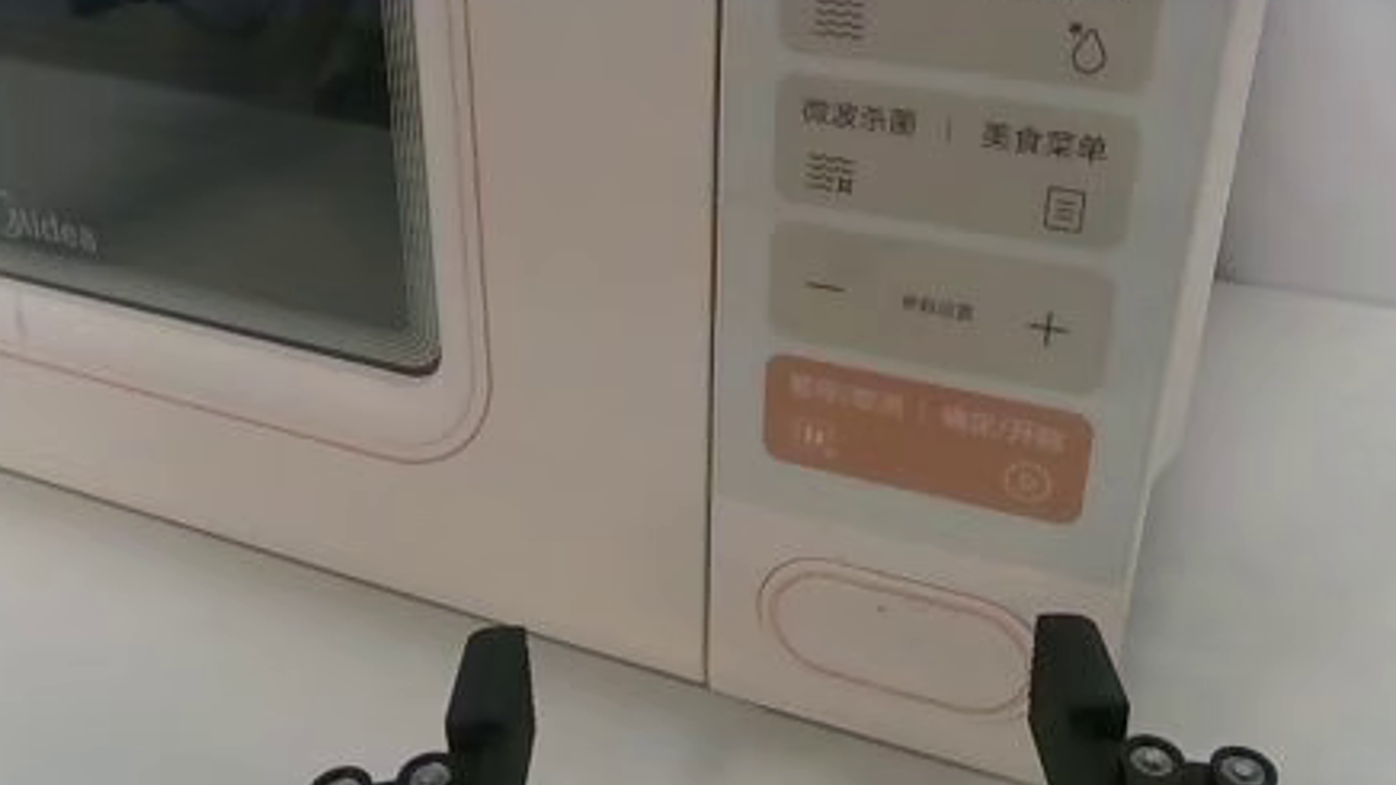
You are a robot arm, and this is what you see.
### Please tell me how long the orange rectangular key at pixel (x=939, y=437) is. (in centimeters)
5.8cm

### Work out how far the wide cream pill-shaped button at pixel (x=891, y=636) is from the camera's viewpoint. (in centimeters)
24.6cm

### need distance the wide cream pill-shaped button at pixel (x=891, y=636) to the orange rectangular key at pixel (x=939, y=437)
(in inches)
1.9in

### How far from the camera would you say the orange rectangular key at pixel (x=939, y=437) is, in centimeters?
22.4cm

